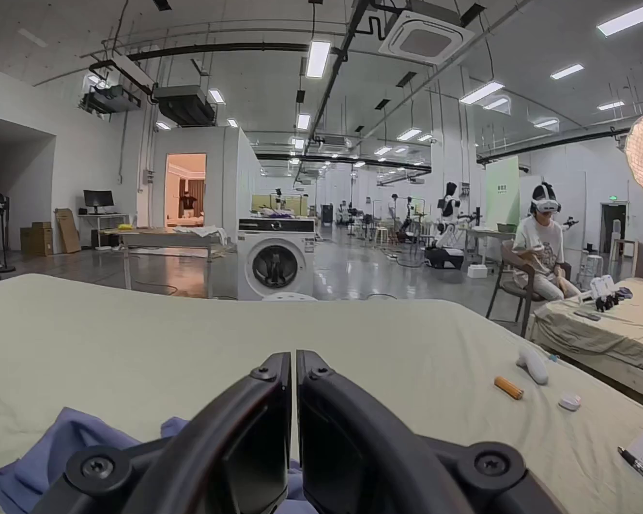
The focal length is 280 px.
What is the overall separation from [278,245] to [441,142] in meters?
6.228

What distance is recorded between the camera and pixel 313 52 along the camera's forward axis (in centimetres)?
340.1

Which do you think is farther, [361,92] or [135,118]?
[361,92]

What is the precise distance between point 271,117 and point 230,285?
7.170 metres

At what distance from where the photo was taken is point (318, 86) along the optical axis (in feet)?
25.173

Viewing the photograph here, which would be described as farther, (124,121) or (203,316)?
(124,121)

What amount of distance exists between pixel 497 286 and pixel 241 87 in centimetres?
900.7

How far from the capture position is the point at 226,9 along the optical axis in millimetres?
3906

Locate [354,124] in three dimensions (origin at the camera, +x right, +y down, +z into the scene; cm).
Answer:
(119.0, -452.7, 871.2)

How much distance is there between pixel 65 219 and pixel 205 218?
3.419 metres

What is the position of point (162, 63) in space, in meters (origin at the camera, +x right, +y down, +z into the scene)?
(-3.870, -4.743, 4.858)

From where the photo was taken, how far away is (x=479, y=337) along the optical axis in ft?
2.314

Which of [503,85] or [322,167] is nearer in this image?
[503,85]

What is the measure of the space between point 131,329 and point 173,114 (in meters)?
6.318

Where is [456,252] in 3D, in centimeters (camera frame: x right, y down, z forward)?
(239.9, -4.9, 454.3)

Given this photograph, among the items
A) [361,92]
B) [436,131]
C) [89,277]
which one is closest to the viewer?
[89,277]

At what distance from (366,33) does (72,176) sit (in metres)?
6.023

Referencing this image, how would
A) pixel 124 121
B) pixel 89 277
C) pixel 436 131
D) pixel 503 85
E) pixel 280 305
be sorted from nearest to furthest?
pixel 280 305
pixel 89 277
pixel 503 85
pixel 124 121
pixel 436 131

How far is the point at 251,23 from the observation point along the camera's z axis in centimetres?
445.3

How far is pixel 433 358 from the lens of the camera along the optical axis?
0.606 metres

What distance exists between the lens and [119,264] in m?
3.582

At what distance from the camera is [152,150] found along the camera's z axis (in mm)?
5760

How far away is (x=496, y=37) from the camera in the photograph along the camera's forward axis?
4.096m
